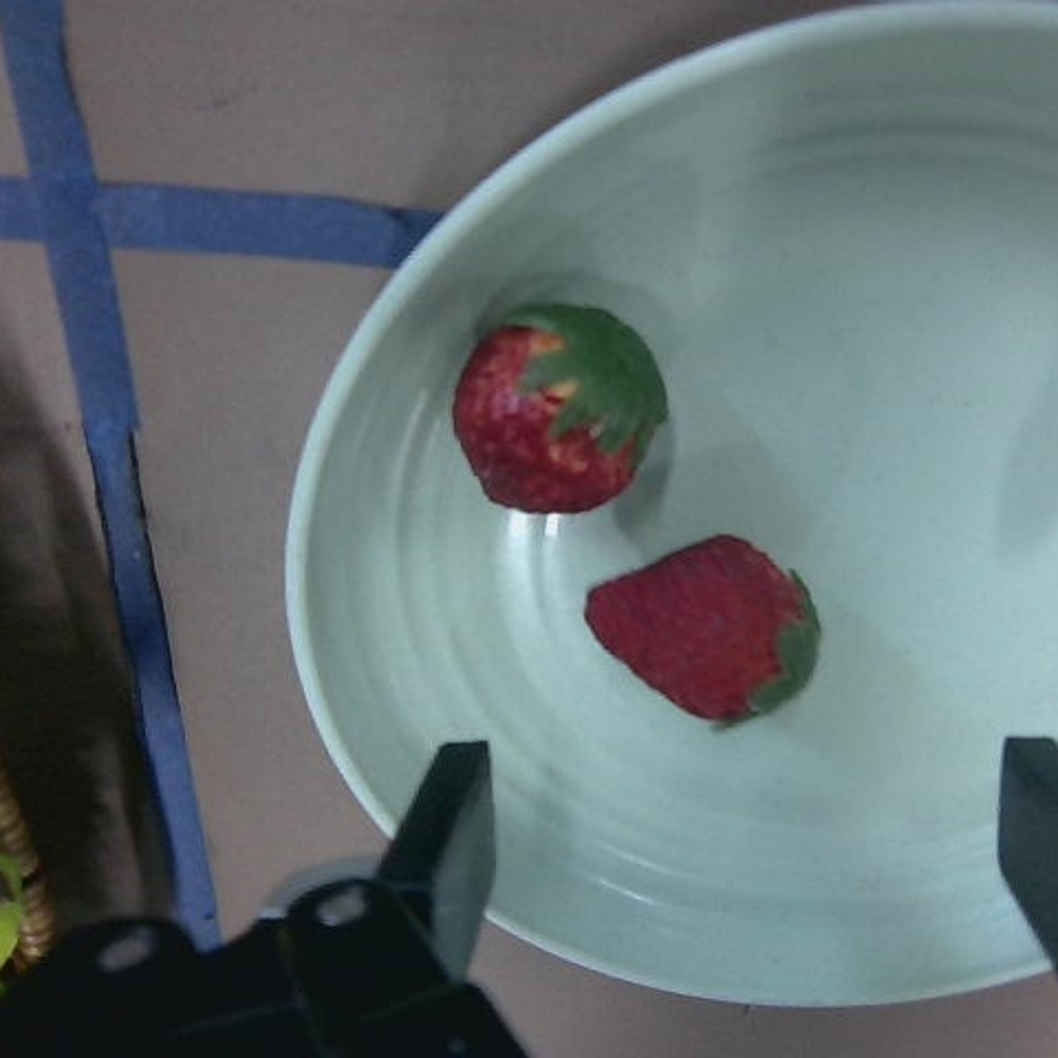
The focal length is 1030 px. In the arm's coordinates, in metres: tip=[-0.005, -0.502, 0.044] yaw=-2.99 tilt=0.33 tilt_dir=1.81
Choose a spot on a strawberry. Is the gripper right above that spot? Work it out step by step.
Strawberry: at (558, 397)
Spot straight below the gripper: (733, 657)
Offset right in the picture ≈ -0.025 m
Offset up in the picture ≈ 0.056 m
Picture right, in the arm's axes = (cos(yaw), sin(yaw)) = (cos(-2.99), sin(-2.99)) = (-0.989, -0.151)
Picture up, in the arm's axes = (-sin(yaw), cos(yaw)) = (0.151, -0.989)
Move = offset right * picture right + offset up * picture up = -0.025 * (-0.989, -0.151) + 0.056 * (0.151, -0.989) = (0.033, -0.052) m
Target = tip + move = (-0.005, -0.502) + (0.033, -0.052) = (0.028, -0.554) m
Distance to move = sqrt(0.033^2 + (-0.052)^2) = 0.062 m
Lined up (within 0.02 m)? 0.062 >= 0.02, so no
